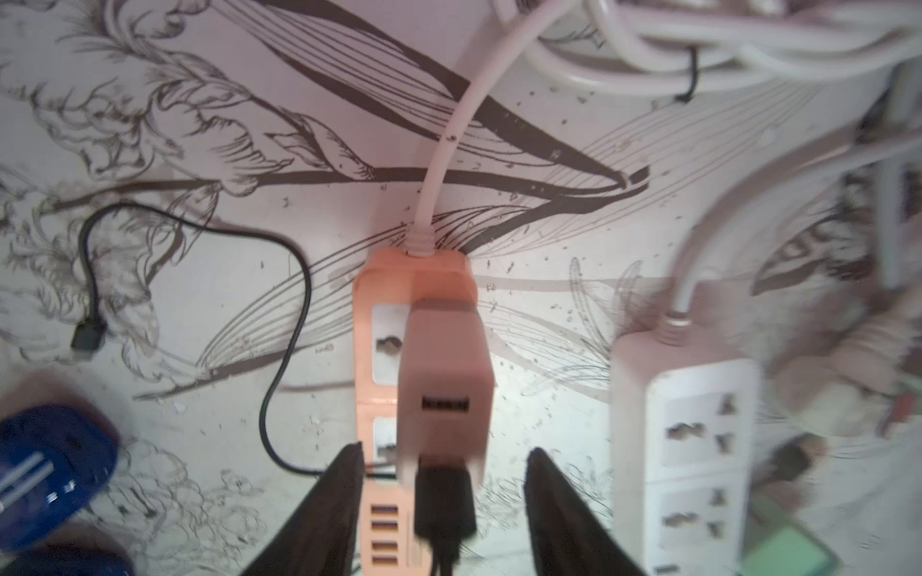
The arm brings its fingertips to the peach plastic power strip by translating the gripper 1.8 cm left, 3.4 cm up and 4.7 cm forward.
